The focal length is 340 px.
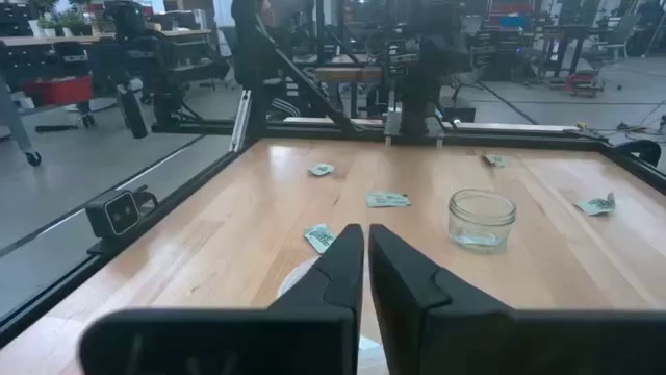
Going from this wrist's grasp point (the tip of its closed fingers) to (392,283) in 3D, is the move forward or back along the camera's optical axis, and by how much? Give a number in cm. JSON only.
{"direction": "back", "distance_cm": 3.0}

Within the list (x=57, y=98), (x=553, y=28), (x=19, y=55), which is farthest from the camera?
(x=553, y=28)

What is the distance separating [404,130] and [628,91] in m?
4.678

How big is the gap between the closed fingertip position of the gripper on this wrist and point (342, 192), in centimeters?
41.9

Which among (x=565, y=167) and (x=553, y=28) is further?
(x=553, y=28)

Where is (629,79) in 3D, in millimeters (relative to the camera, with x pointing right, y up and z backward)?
(3551, 1278, -3987)

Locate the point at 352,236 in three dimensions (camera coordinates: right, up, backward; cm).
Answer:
(0.6, -1.4, -9.2)

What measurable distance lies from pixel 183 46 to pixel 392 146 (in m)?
0.661

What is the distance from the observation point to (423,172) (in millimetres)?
594

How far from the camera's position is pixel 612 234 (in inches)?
16.19

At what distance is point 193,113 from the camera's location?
2.829 feet

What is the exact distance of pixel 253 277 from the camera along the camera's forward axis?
1.146 feet

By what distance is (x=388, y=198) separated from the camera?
505 mm

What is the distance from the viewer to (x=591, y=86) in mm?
4053

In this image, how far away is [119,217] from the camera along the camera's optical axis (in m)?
0.403

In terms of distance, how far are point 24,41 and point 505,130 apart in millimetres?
3449

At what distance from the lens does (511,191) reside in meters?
0.523

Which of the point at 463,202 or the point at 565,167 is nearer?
the point at 463,202

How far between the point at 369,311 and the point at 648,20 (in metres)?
5.325

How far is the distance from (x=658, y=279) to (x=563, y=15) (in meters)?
4.792

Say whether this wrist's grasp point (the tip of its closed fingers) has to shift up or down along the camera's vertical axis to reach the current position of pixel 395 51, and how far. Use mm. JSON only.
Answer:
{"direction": "up", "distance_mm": 236}

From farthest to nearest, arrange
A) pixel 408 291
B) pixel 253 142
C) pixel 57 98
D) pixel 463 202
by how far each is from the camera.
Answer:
pixel 57 98, pixel 253 142, pixel 463 202, pixel 408 291

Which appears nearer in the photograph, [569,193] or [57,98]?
[569,193]

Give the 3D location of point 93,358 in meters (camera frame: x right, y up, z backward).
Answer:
(-0.025, -0.018, -0.035)

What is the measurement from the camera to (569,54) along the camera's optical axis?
13.452ft

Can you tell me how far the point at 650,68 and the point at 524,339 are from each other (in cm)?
557.4

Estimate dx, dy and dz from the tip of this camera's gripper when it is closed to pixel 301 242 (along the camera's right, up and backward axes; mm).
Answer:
(-47, -48, -297)
